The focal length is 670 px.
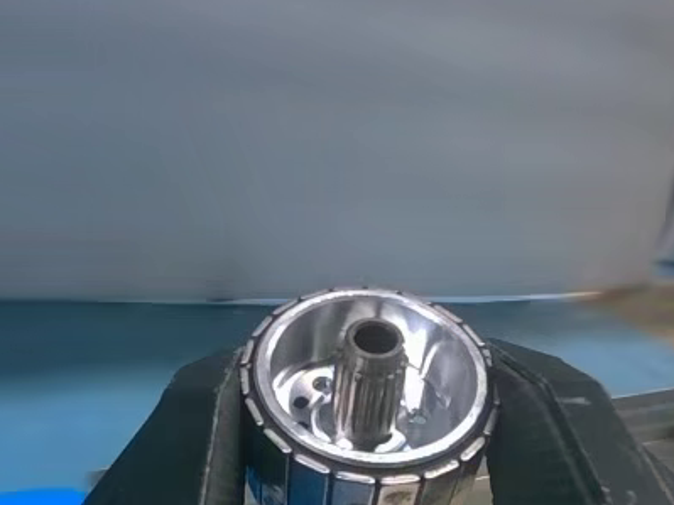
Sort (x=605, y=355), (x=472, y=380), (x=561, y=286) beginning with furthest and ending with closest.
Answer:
(x=561, y=286)
(x=605, y=355)
(x=472, y=380)

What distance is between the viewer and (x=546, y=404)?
78 millimetres

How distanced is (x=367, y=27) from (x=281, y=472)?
0.492 metres

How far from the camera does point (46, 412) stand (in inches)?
13.26

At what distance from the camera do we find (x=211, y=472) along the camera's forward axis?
67mm

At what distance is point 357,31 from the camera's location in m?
0.528

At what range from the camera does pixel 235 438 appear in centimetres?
8.1

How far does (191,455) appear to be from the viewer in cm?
6.8

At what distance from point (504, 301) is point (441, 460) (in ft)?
2.087

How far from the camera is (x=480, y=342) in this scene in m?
0.096

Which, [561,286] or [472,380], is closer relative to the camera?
[472,380]

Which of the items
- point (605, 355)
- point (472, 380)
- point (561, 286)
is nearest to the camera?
point (472, 380)

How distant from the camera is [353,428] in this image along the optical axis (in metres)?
0.089

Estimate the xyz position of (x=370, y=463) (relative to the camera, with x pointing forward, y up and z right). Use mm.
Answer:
(80, -26, 4)

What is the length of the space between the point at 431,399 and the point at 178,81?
16.68 inches

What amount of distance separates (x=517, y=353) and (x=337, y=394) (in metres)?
0.025

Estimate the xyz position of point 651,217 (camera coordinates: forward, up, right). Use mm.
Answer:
(781, 39, 354)

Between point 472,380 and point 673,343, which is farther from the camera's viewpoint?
point 673,343

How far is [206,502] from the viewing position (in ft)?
0.207

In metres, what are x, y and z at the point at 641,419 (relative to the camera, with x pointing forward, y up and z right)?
(0.431, -0.108, 0.194)
